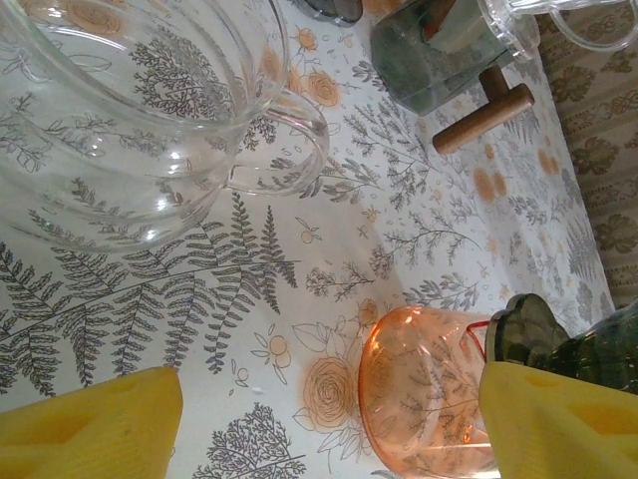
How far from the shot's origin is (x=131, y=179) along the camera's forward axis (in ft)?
0.582

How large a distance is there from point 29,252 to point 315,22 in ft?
0.816

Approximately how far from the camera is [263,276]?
21.1 centimetres

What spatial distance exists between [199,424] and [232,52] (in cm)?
20.5

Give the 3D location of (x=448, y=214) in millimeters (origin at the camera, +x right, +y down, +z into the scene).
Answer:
(114, -24, 351)

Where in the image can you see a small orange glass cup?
(423, 390)

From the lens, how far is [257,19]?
0.833 ft

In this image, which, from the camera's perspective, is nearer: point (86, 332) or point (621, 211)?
point (86, 332)

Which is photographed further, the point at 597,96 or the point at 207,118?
the point at 597,96

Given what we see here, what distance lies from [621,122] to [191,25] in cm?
72.5

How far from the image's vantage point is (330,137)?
0.273 meters

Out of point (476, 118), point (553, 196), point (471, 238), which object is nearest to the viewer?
point (476, 118)

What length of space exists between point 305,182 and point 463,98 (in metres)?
0.276

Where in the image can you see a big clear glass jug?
(120, 111)

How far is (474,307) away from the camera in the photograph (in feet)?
1.116

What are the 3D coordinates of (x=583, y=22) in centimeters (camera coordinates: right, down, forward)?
(46.7, -38.9, 68.8)

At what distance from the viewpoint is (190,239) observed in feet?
0.621

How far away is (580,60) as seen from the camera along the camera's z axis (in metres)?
0.692

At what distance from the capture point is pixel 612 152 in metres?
0.659
